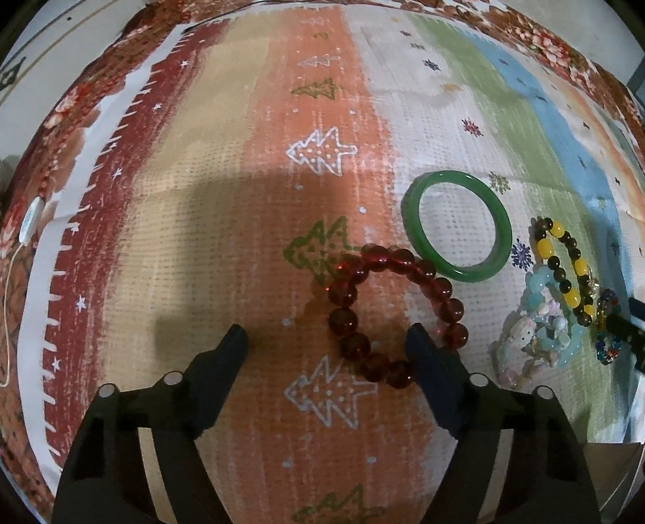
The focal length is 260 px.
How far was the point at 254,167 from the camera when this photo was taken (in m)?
0.147

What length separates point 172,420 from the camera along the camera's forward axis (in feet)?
0.172

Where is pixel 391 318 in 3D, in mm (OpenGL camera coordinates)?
(33, -27, -118)

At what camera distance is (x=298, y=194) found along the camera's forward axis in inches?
5.53

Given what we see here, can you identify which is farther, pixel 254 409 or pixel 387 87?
pixel 387 87

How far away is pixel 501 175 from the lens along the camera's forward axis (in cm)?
15.3

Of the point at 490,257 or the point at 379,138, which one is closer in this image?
the point at 490,257

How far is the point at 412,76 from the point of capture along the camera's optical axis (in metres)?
0.190

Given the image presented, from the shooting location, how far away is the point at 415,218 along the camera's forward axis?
137 mm

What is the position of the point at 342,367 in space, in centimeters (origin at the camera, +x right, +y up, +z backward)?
(0.9, -4.8, -10.8)

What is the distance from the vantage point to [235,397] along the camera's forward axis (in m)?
0.102

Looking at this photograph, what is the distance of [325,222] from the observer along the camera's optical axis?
13.4cm

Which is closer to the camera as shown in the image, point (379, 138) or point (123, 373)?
point (123, 373)

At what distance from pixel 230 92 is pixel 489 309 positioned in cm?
25.5

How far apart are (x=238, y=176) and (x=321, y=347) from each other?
0.110 meters

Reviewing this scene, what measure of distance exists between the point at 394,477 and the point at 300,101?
247mm

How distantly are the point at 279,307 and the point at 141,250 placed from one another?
9.7cm

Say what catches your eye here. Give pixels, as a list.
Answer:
- red bead bracelet [395,316]
